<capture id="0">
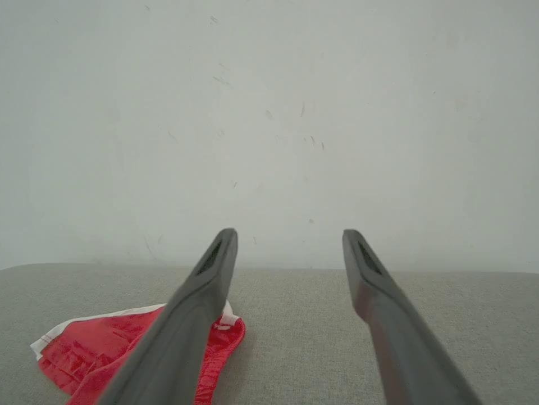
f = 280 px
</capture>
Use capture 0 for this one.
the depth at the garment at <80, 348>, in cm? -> about 30.2 cm
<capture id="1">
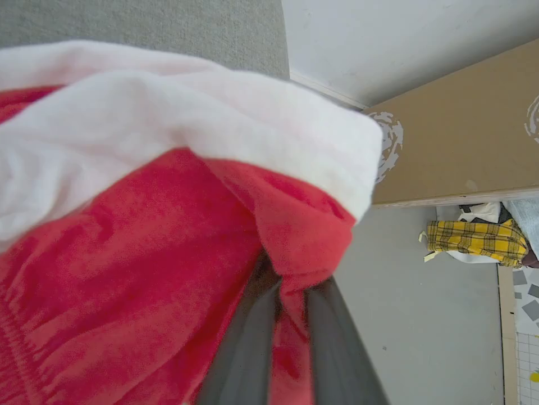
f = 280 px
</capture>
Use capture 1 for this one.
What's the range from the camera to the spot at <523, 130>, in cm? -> about 48.7 cm
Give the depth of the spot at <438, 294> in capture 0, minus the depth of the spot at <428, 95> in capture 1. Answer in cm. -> -29.2 cm
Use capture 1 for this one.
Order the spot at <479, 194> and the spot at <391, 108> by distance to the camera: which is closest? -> the spot at <479, 194>
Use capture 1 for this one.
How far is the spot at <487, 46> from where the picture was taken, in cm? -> about 60.9 cm
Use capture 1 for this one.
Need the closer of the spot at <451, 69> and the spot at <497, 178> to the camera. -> the spot at <497, 178>
